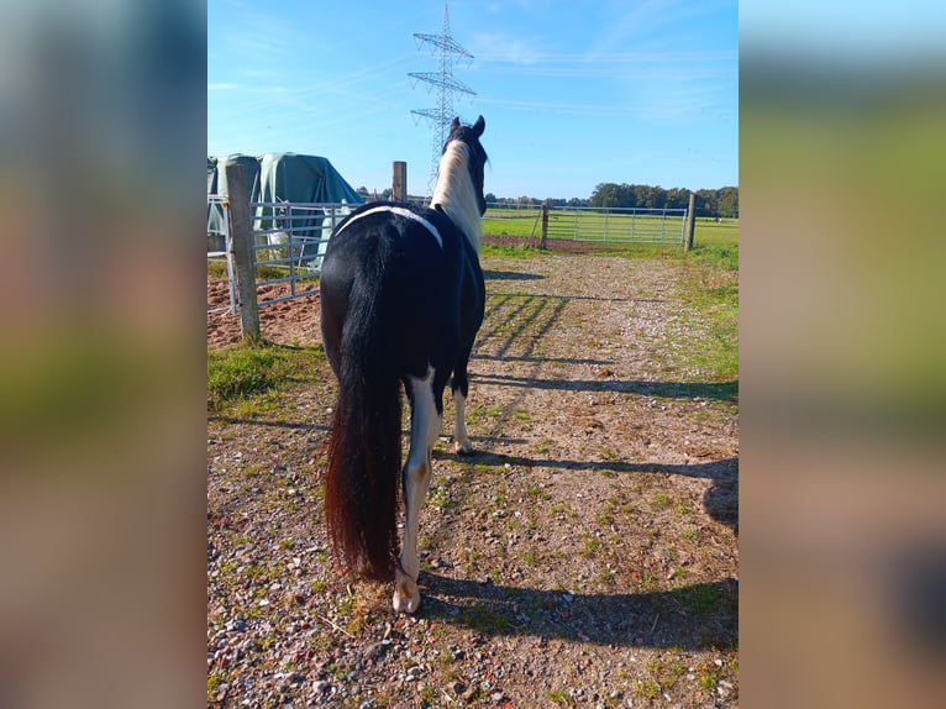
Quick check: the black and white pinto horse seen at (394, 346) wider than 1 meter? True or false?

false

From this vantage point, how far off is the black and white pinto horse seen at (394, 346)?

2.50 meters

